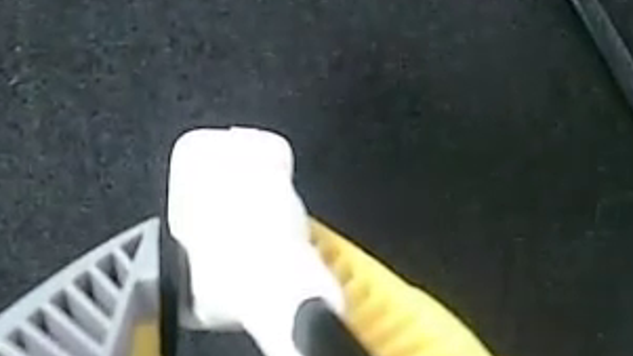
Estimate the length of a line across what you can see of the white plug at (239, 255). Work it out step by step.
Physical size ≈ 1.6 cm
Opposite edges: (190, 273), (307, 232)
Size in the image = √((307 − 190)² + (273 − 232)²) = 124 px
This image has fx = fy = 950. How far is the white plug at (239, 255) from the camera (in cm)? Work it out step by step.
Depth = focal length × physical size / size in the image = 950 × 1.6 / 124 = 12.3 cm
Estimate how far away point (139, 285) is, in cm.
11.3
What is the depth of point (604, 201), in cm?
18.7
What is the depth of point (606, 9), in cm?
19.7
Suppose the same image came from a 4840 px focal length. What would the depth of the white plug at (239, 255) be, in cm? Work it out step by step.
Depth = focal length × physical size / size in the image = 4840 × 1.6 / 124 = 62.5 cm
